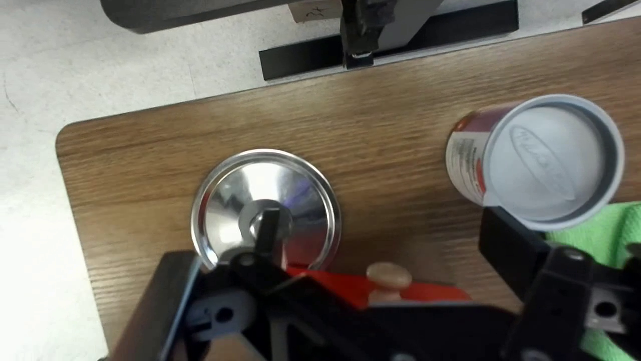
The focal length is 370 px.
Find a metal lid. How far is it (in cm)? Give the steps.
Pixel: (263, 179)
Edges: (192, 208), (338, 208)
Size in the image = 338 - 192 = 146 px
Actual size: about 10.0 cm
Distance from the camera = focal length * actual size / size in the image = 370 * 10.0 / 146 = 25.3 cm
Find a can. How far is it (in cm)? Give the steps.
Pixel: (535, 156)
Edges: (524, 101), (549, 230)
Size in the image = sqrt((549 - 524)^2 + (230 - 101)^2) = 131 px
Actual size: about 6.2 cm
Distance from the camera = focal length * actual size / size in the image = 370 * 6.2 / 131 = 17.5 cm
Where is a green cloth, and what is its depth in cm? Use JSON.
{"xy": [602, 236], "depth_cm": 21.1}
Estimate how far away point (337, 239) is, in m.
0.248
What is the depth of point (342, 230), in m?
0.251
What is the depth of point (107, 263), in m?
0.262
